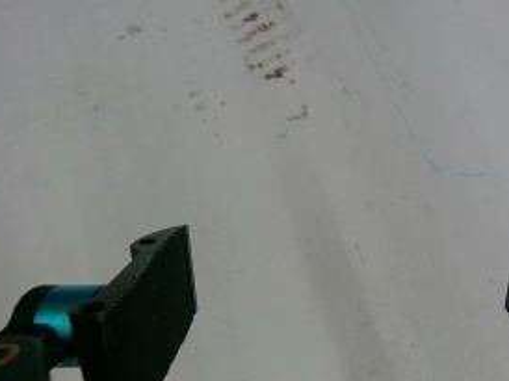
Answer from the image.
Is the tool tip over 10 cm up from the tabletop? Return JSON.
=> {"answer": true}
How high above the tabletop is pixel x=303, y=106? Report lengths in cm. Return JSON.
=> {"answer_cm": 0.0}
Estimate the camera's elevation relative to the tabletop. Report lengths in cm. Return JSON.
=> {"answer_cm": 24.4}
